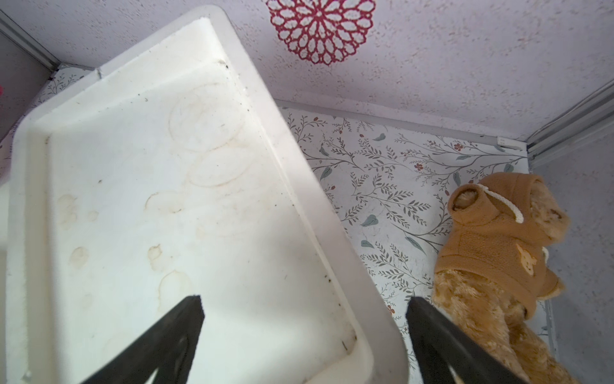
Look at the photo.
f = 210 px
1. Ignoring left-right and up-down, how far ahead of the fingers along the approach axis is the brown plush bear located at (498,249)?
Approximately 15.3 centimetres.
2. How much left-right adjustment before the fingers are lined up with the brown plush bear located at (498,249)?
24.8 centimetres right.
